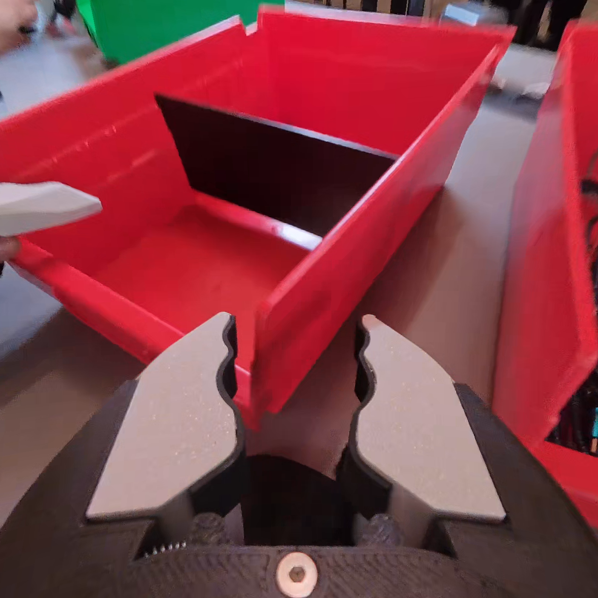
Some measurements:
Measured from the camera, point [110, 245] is 264 mm away.
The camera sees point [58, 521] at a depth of 55 mm.
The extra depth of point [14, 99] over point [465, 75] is 248 mm.
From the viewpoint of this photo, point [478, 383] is 189 mm away.
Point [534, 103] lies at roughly 420 mm from the camera.
